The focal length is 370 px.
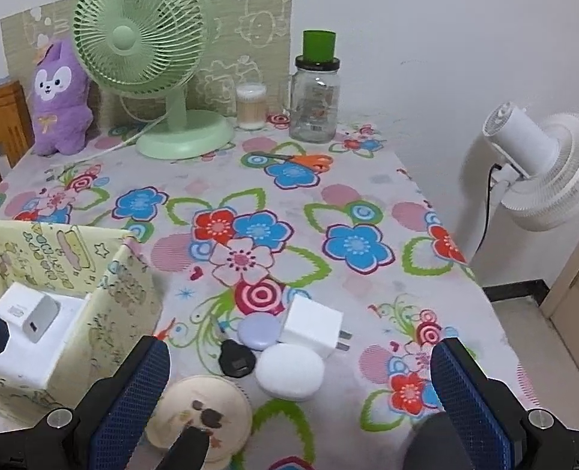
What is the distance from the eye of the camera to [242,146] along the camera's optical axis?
59.6cm

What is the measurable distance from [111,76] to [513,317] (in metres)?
1.465

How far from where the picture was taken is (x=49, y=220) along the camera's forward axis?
17.28 inches

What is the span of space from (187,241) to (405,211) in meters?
0.276

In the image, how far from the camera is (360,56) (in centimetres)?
65.5

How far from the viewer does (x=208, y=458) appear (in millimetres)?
223

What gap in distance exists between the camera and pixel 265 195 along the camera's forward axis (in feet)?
1.591

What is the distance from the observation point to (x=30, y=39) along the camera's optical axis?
527mm

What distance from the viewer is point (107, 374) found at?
0.226 metres

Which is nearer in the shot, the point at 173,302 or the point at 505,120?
the point at 173,302

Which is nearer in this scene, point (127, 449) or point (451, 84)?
point (127, 449)

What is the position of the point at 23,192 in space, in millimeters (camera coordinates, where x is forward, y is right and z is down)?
(493, -438, -72)

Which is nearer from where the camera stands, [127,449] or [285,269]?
[127,449]

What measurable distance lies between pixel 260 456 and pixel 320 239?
0.249 meters

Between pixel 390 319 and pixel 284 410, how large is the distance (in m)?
0.133

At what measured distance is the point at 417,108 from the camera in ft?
2.414

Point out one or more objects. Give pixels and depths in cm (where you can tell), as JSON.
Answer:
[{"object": "purple plush toy", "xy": [59, 98], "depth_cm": 53.3}, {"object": "white oval case", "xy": [291, 371], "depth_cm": 27.1}, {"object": "glass jar", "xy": [316, 98]}, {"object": "white carton", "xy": [29, 350], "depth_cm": 27.5}, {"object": "tabletop", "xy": [363, 203], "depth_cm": 47.7}, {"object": "lilac round case", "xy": [259, 332], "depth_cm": 30.8}]

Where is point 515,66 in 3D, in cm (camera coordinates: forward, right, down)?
(66.8, 51.4, -39.0)
